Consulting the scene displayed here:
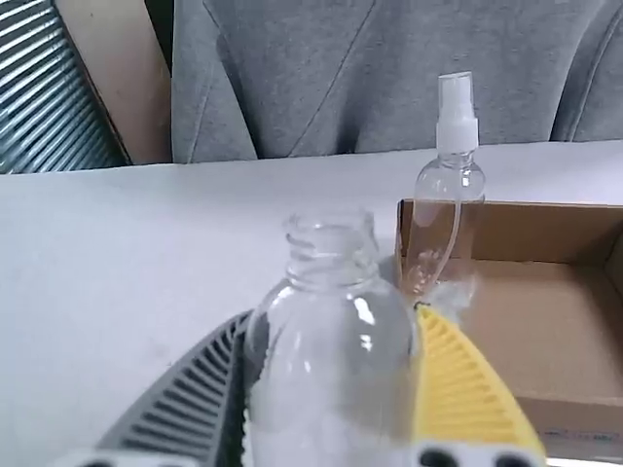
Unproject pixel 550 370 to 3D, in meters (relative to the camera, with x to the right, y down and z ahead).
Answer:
(0.141, 0.081, 0.263)

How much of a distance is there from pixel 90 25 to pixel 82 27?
1.32 inches

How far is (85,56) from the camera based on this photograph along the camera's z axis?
101.0 cm

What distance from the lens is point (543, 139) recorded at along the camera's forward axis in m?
0.479

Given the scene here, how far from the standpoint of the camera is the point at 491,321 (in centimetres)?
29.3

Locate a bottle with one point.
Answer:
(329,380)

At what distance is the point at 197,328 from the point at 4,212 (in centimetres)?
26.3

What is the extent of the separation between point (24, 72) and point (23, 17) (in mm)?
103

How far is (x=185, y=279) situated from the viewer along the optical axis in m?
0.337

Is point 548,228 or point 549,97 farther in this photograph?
point 549,97

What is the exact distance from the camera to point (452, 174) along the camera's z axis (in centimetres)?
26.1

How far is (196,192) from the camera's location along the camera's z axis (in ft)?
1.399

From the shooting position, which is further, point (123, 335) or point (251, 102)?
point (251, 102)

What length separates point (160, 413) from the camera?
85mm

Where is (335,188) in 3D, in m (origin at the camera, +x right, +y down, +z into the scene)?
(0.021, -0.044, 0.421)

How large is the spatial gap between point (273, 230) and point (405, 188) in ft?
0.449

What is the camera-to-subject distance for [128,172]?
462mm
